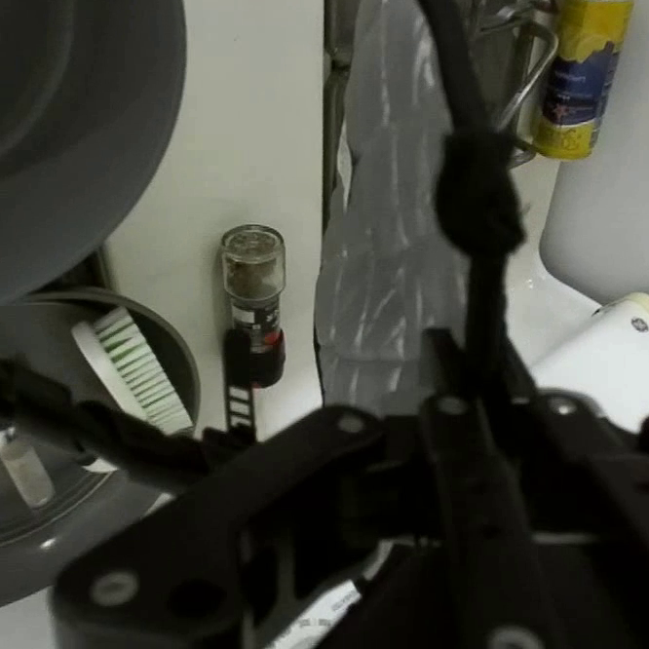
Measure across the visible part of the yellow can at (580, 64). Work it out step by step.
Physical size ≈ 5.0 cm
Edges: (554, 59), (614, 72)
Apparent size = √((614 - 554)² + (72 - 59)²) = 61 px
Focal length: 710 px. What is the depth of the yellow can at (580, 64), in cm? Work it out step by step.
Distance from the camera = focal length × physical size / apparent size = 710 × 5.0 / 61 = 58.2 cm
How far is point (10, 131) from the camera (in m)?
0.285
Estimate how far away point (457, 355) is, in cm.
15.1
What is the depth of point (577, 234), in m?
0.734
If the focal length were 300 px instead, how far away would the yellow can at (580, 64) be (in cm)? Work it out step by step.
Distance from the camera = focal length × physical size / apparent size = 300 × 5.0 / 61 = 24.6 cm
